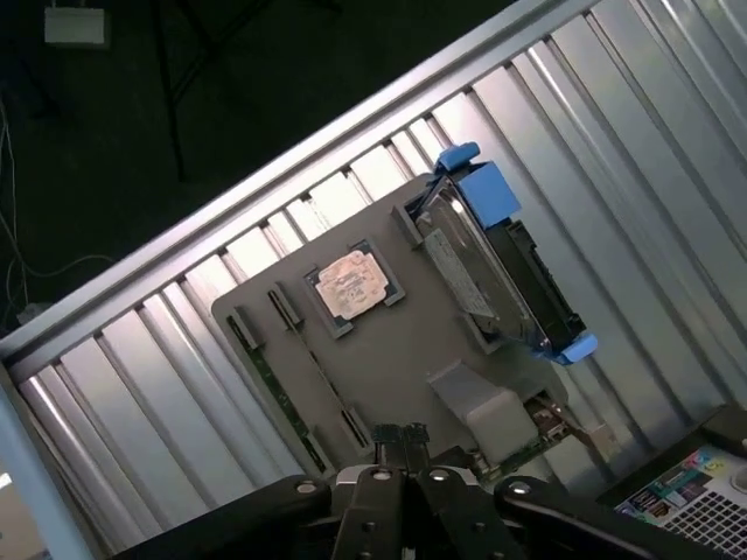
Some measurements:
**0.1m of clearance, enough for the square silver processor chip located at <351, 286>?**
Yes.

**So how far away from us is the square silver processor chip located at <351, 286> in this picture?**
Roughly 348mm from the viewpoint.

